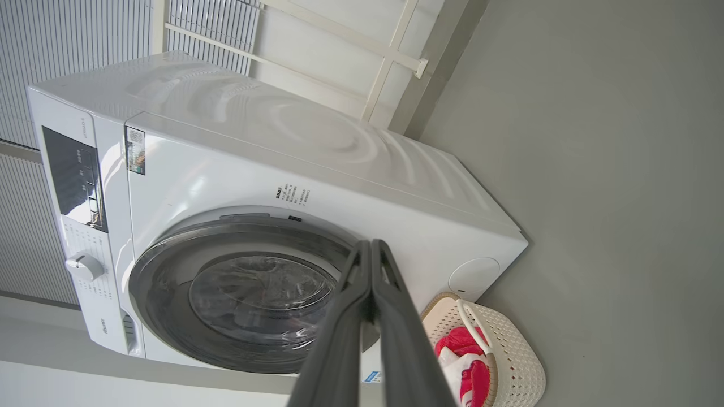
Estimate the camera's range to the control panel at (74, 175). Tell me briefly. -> Close to 37.7 cm.
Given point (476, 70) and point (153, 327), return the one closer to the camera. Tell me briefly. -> Point (153, 327), by the look of it.
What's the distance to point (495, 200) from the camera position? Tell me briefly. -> 70.2 cm from the camera.
